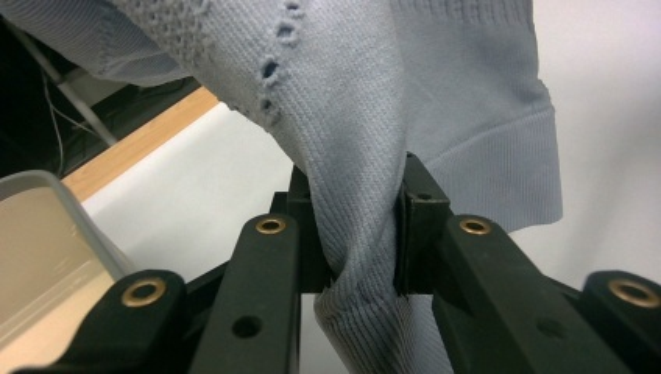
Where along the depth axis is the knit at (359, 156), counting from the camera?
approx. 8.1cm
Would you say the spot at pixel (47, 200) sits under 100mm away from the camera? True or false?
false
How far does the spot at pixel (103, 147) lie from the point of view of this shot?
approx. 158.4cm
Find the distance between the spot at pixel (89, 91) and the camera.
approx. 139.5cm
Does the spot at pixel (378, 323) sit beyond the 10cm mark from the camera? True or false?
false
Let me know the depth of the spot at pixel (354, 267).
approx. 8.2cm
